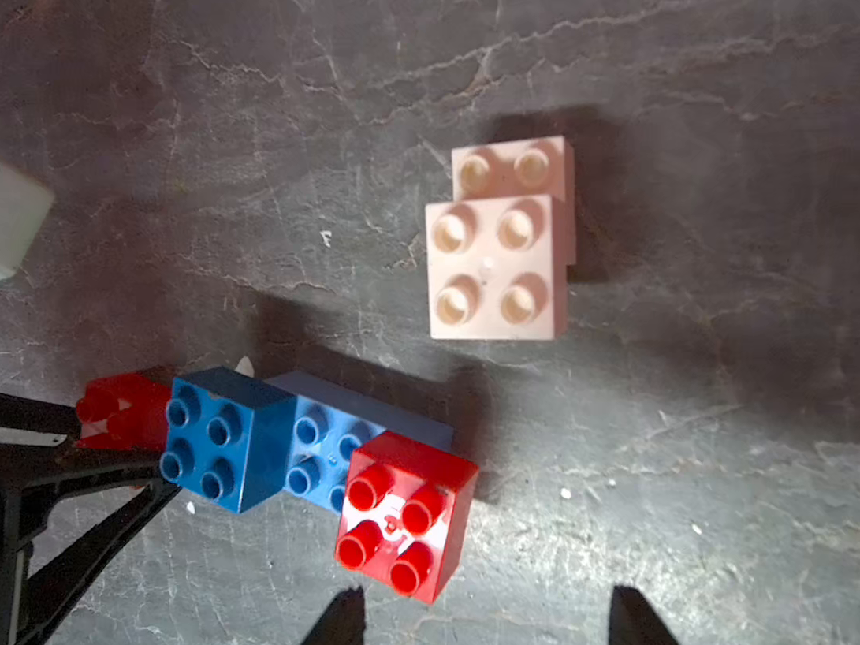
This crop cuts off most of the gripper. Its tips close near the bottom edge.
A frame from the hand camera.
Operator: Check whether the end effector's approach axis comes within 5 centimetres of the square blue brick at (228, 413).
Robot: no
Operator: how far is the square blue brick at (228, 413) in front of gripper along the direction its pointing
No need to be exact. Spell it out.
Robot: seven centimetres
